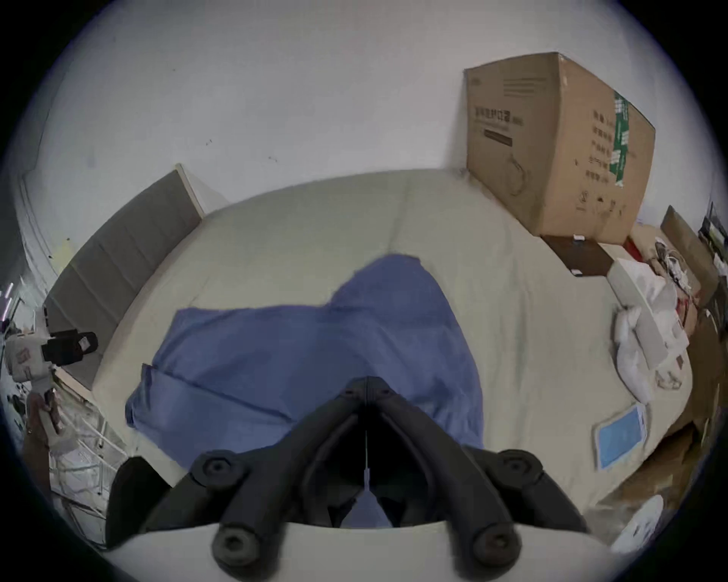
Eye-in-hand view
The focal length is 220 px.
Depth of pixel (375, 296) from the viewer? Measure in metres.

0.368 metres.

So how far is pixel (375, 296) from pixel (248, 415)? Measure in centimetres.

Around 28.0 centimetres.

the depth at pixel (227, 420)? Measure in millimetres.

Estimated at 244 millimetres.

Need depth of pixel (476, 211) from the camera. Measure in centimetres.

Maybe 54.8 centimetres.

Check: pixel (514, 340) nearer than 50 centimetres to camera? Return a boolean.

true

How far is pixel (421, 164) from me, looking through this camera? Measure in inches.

It's 34.5 inches away.

